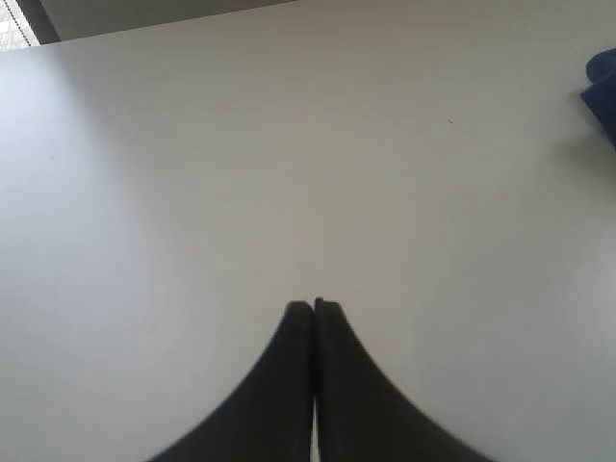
To be in line with the blue towel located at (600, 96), the fingertips should slide 20 cm right.
Only counting the approach direction, the blue towel is forward of the fingertip plane by 24 cm.
